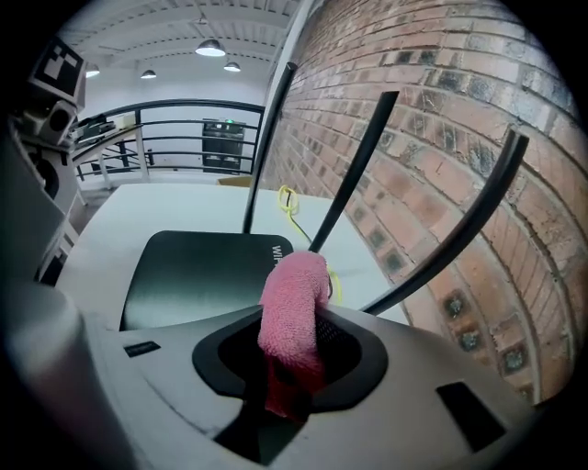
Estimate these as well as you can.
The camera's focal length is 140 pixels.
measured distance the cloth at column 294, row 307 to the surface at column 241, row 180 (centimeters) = 148.1
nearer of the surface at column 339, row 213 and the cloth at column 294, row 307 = cloth at column 294, row 307
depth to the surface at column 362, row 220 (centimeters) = 32.4
